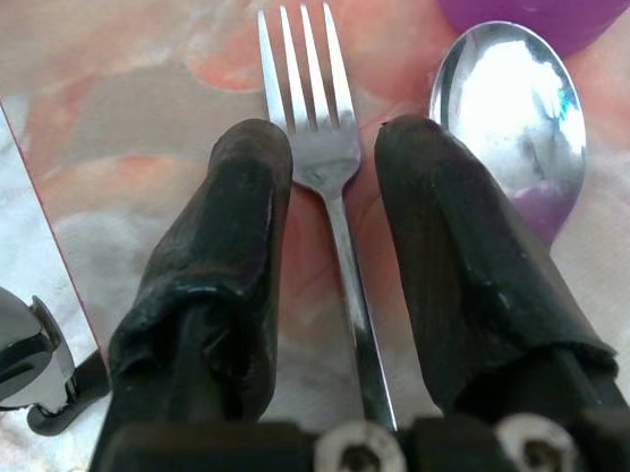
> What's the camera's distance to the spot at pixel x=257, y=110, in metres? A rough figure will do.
0.13 metres, roughly.
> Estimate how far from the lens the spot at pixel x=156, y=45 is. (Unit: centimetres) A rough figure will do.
15 centimetres.
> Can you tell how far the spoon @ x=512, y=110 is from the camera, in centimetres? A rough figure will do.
10 centimetres from the camera.
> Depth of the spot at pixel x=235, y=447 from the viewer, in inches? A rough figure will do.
Its depth is about 2 inches.
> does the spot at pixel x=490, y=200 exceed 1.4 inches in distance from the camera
yes
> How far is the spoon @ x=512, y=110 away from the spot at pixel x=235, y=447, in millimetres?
About 91 millimetres.
